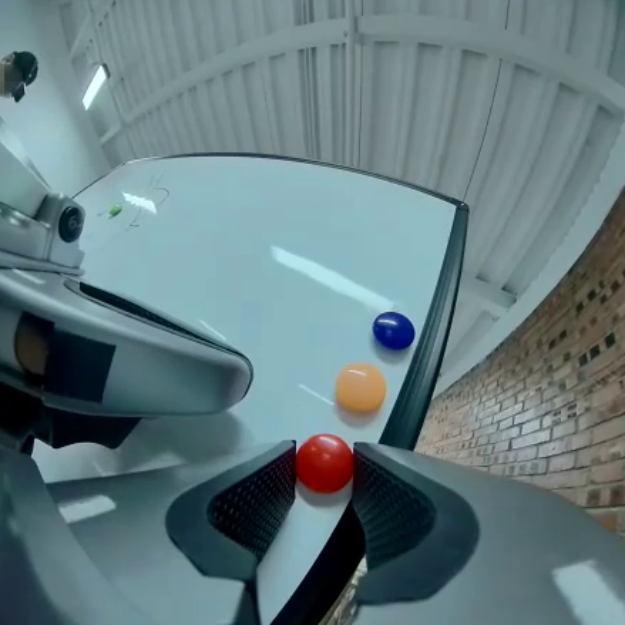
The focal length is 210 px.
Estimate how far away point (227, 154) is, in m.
0.376
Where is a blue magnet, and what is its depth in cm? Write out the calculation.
Pixel: (393, 329)
Endpoints: (373, 331), (415, 331)
Span in pixels = 415 − 373 = 42 px
Physical span ≈ 2.8 cm
Distance = focal length × physical span ÷ span in pixels = 210 × 2.8 ÷ 42 = 14.0 cm
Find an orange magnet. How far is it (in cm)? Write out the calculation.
Pixel: (360, 389)
Endpoints: (360, 363), (360, 415)
Span in pixels = 415 − 363 = 52 px
Physical span ≈ 2.9 cm
Distance = focal length × physical span ÷ span in pixels = 210 × 2.9 ÷ 52 = 11.7 cm
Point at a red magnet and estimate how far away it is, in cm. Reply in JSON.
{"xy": [323, 461], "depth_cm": 10.8}
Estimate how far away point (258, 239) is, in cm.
19.7
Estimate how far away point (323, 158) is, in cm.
126.4
